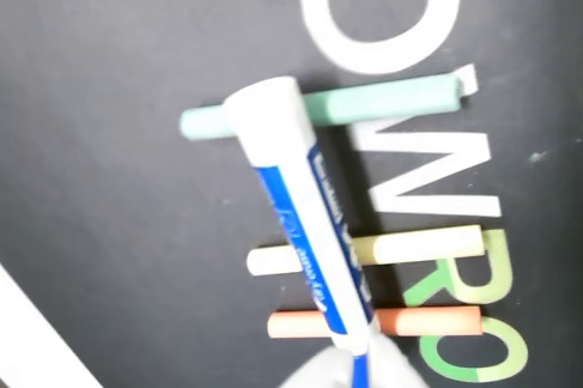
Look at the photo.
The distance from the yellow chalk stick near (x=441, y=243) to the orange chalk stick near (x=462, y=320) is 0.03 m.
